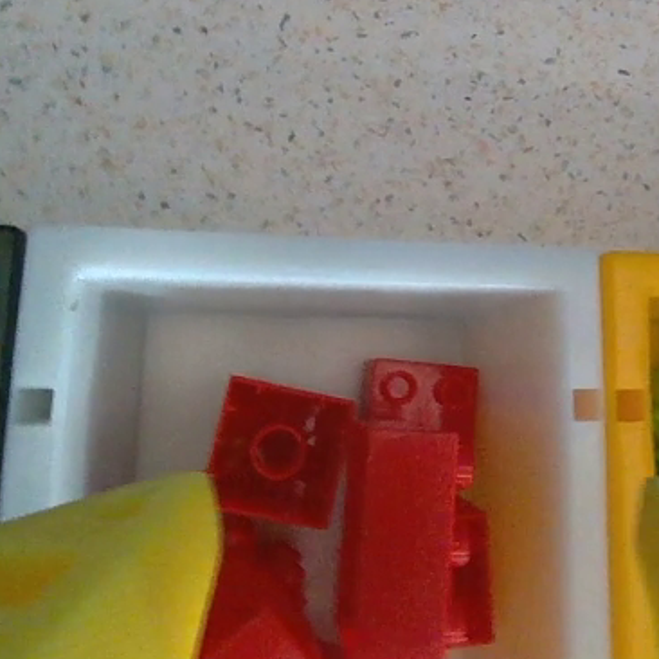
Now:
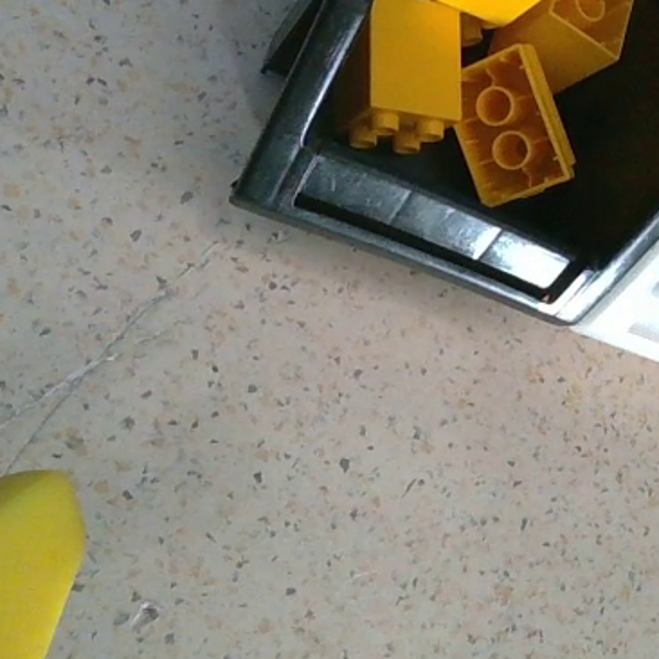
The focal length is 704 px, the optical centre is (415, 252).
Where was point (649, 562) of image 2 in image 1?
out of view
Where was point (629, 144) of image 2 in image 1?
out of view
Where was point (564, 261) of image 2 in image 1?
out of view
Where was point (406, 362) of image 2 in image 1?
out of view
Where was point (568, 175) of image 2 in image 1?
out of view
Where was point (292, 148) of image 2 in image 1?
out of view
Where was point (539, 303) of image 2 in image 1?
out of view
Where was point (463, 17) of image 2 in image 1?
out of view
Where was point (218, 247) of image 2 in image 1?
out of view
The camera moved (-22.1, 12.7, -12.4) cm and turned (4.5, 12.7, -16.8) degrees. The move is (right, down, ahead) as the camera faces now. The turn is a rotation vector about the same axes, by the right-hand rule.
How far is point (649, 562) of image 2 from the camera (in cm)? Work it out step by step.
Same point in image 1: out of view, so can't triangulate
Estimated depth: about 27.3 cm
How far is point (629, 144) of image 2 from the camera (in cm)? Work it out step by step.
Same point in image 1: out of view, so can't triangulate
Estimated depth: about 22.9 cm
